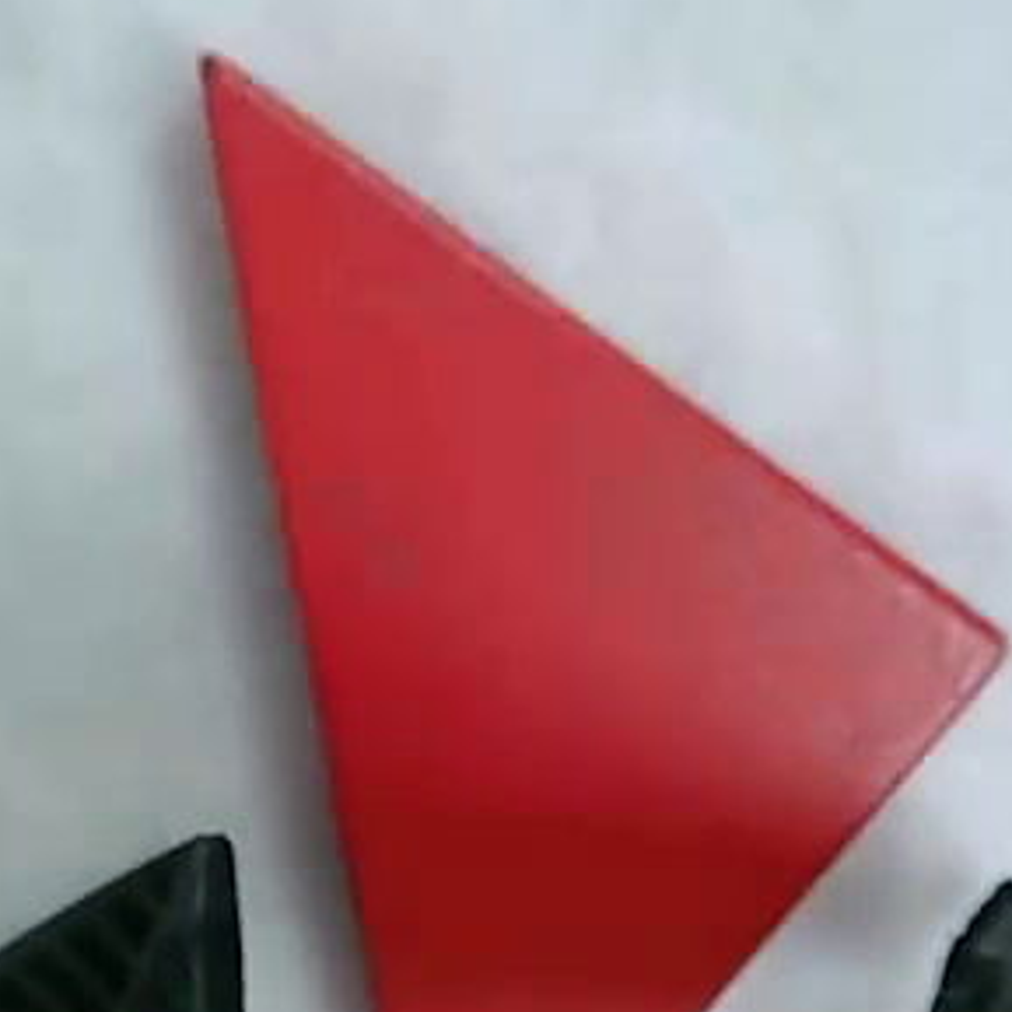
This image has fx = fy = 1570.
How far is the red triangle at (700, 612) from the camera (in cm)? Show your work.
True size ≈ 4.3 cm
Edge pixels: (313, 687), (918, 570)
Size in pixels = √((918 - 313)² + (687 - 570)²) = 616 px
Depth = focal length · true size / size in pixels = 1570 · 4.3 / 616 = 11.0 cm
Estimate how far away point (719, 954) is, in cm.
11.6
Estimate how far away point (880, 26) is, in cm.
10.6
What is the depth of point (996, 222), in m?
0.109
